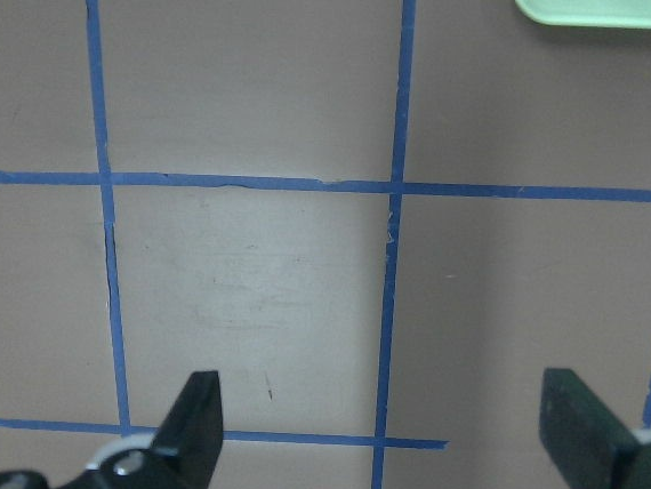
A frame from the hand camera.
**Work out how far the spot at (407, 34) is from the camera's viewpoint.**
15.9in

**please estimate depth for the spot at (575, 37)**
15.6in

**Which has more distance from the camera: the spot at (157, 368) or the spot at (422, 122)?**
the spot at (157, 368)

